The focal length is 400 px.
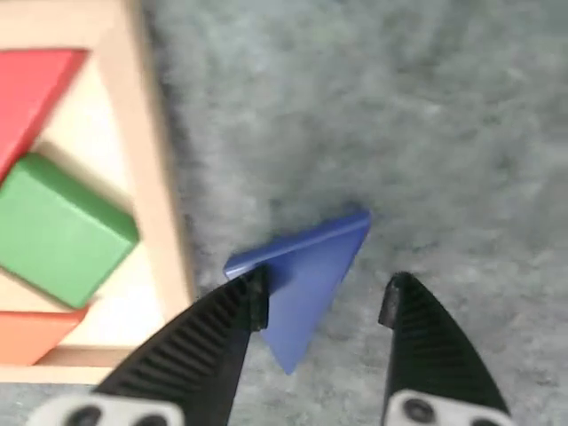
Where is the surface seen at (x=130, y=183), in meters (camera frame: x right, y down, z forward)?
(-0.039, -0.007, 0.105)

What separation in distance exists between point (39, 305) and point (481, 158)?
13.8 cm

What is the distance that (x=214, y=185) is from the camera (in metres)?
0.112

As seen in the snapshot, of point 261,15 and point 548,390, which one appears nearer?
point 261,15

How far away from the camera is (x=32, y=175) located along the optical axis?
0.106 m

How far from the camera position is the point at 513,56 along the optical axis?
9.0 centimetres

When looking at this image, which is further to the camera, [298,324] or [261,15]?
[298,324]

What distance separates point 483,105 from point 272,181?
5.5 cm

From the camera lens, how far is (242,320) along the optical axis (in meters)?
0.109

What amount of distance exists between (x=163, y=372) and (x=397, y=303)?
61 mm

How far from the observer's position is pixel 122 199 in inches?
4.53

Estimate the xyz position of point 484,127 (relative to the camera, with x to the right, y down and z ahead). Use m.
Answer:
(0.050, -0.020, 0.098)

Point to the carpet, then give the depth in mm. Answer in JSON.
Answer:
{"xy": [426, 106], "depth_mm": 97}

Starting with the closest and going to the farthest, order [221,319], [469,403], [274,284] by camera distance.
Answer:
[469,403]
[221,319]
[274,284]

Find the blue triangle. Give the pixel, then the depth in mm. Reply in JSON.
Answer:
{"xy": [302, 276], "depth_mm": 121}

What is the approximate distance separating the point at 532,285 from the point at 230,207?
9.4 cm

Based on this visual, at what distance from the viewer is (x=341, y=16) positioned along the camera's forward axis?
0.088 metres

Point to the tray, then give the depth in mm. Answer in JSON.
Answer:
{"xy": [154, 177], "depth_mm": 103}

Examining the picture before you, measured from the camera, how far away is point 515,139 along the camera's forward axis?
100mm

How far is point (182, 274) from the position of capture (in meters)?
0.120
